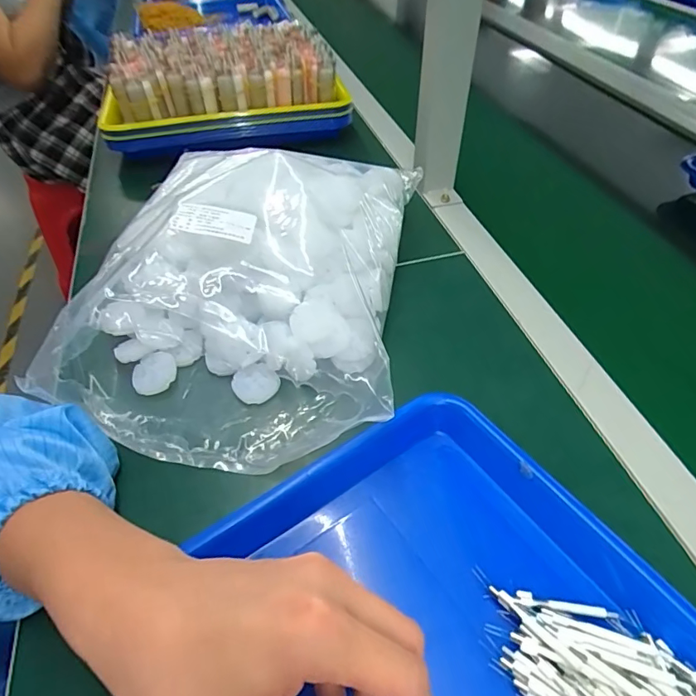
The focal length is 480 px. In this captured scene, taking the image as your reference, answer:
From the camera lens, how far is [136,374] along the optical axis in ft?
1.288

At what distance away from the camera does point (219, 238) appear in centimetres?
36.4

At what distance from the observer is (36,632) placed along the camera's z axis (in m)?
0.273

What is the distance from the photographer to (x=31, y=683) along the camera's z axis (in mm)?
258

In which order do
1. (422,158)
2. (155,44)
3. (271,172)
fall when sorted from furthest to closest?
(155,44)
(422,158)
(271,172)

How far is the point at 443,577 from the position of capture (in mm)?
286

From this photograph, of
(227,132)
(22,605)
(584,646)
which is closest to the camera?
(584,646)

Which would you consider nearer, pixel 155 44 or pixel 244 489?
pixel 244 489

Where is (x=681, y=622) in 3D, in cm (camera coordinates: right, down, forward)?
(17.7, 14.6, 25.4)

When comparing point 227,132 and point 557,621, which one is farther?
point 227,132

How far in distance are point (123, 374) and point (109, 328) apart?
0.040m

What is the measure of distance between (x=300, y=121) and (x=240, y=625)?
63.2 centimetres

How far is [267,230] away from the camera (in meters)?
0.381

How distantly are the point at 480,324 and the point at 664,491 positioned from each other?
0.188 m

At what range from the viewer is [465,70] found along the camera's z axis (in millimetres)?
484

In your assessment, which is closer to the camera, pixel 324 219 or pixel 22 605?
pixel 22 605

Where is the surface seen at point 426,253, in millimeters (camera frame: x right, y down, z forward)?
(80, -97, 492)

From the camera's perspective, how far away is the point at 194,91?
0.634m

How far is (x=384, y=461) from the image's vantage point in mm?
327

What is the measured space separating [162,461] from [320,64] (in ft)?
1.835

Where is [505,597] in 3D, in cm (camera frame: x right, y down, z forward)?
(8.7, 13.9, 26.6)

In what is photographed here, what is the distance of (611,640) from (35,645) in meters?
0.312

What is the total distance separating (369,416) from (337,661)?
149mm
